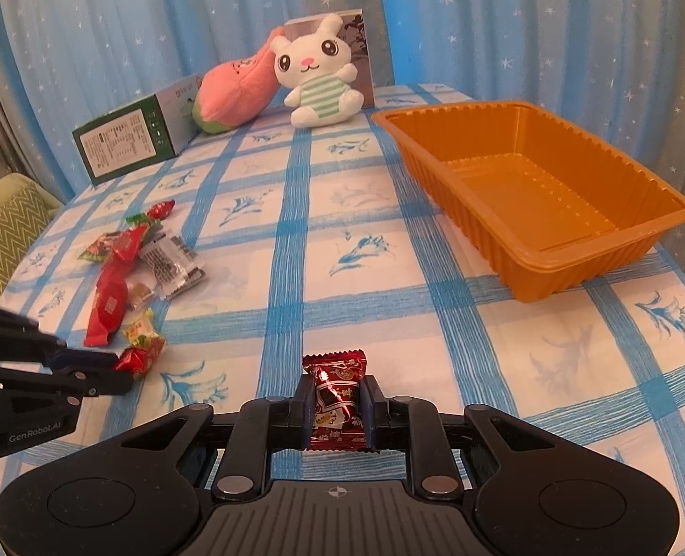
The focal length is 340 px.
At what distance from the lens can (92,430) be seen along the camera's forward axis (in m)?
0.183

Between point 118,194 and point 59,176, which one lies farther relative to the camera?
point 59,176

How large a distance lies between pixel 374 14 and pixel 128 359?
0.788 m

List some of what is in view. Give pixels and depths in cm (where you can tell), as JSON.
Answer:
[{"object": "pink plush", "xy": [235, 95], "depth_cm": 53.4}, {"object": "blue-checked tablecloth", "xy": [347, 258], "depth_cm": 27.8}, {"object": "dark red candy", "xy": [336, 398], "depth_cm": 13.3}, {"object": "orange tray", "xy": [618, 253]}, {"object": "white plush rabbit", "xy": [319, 80], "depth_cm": 47.0}, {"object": "green box", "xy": [128, 141], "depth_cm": 51.0}]

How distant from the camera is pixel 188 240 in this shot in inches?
13.28

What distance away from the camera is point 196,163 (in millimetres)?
496

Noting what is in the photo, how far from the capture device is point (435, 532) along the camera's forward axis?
42 millimetres

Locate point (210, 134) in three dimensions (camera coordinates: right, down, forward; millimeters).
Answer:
(-255, -284, 610)

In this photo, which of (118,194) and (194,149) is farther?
(194,149)

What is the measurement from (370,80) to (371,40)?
219mm

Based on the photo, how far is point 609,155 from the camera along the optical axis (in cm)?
25.4

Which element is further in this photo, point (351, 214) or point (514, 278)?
point (351, 214)

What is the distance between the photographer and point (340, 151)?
42.9cm

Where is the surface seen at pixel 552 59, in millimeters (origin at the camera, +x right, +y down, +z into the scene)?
(462, -493, 559)

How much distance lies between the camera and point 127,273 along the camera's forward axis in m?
0.307

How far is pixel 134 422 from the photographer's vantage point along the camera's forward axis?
0.188m

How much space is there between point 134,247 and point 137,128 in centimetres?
35.0

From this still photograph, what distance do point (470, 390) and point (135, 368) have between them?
0.213m
